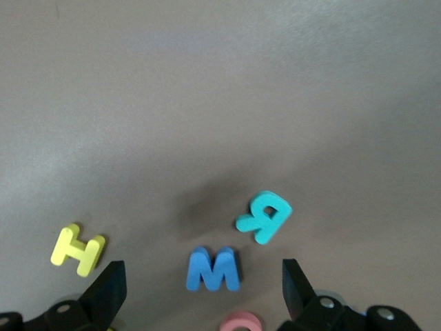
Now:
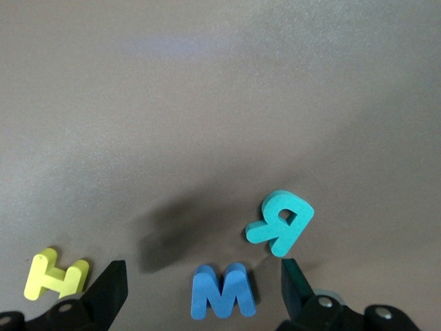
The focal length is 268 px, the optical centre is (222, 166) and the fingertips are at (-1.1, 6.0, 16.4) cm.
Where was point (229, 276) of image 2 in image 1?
[220, 257]
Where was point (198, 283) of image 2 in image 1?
[194, 261]
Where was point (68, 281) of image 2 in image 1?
[88, 251]
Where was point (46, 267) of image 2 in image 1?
[71, 239]
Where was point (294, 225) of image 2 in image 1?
[275, 219]
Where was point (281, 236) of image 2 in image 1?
[264, 228]
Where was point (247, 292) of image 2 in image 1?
[233, 271]
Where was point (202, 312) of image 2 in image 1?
[195, 284]
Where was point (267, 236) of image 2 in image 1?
[252, 227]
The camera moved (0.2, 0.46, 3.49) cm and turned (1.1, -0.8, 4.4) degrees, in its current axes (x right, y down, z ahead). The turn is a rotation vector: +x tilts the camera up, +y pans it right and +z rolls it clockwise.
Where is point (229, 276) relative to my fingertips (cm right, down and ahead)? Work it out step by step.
Same point in image 1: (220, 257)
Lens distortion: small, but the parallax is too slight for a reliable depth
Depth by eye ≈ 15.1 cm
Right of the camera = (x − centre x) × depth ÷ focal length = (229 − 222) × 15.1 ÷ 268 = 0.4 cm
Down from the camera = (y − centre y) × depth ÷ focal length = (276 − 166) × 15.1 ÷ 268 = 6.2 cm
Offset = (right, down, depth) − fingertips = (0.4, 6.2, 15.1) − (-1.1, 6.0, 16.4) = (1.5, 0.2, -1.3) cm
Would the fingertips close on that exact spot? yes
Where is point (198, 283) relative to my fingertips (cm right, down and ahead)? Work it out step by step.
Same point in image 1: (194, 261)
Lens distortion: small
Without the rotation = (194, 261) rotated by (-1.1, 0.8, -4.4) degrees = (205, 268)
Shift in y = 268 − 283 = -15 px
Pixels from centre = 268 − 166 = 102 px
Depth = (focal length × move down − pixels from centre × move ahead) ÷ shift = (268 × 0.46 − 102 × 3.49) ÷ (-15) = (123.28 − 355.98) ÷ (-15) = -232.7 ÷ (-15) = 15.5 cm
Right of the camera = (x − centre x) × depth ÷ focal length = (198 − 222) × 15.5 ÷ 268 = -1.4 cm
Down from the camera = (y − centre y) × depth ÷ focal length = (283 − 166) × 15.5 ÷ 268 = 6.8 cm
Offset = (right, down, depth) − fingertips = (-1.4, 6.8, 15.5) − (-1.1, 6.0, 16.4) = (-0.3, 0.8, -0.9) cm
Would the fingertips close on that exact spot? yes
